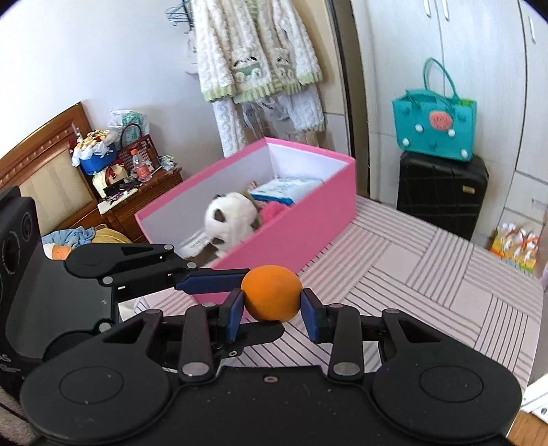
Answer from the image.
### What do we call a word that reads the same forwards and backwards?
A word that reads the same in both directions is called a palindrome.

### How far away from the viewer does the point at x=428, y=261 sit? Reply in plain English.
It's 32.2 cm away.

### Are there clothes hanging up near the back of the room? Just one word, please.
Yes

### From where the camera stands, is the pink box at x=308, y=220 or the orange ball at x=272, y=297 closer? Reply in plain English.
Closer: the orange ball

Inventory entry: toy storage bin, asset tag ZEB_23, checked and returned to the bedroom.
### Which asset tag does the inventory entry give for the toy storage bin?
ZEB_23

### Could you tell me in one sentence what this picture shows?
A black robotic gripper holds a small round orange object in a room with an open pink box of toys, hanging clothes and a teal bag on a black case.

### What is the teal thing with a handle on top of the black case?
A handbag

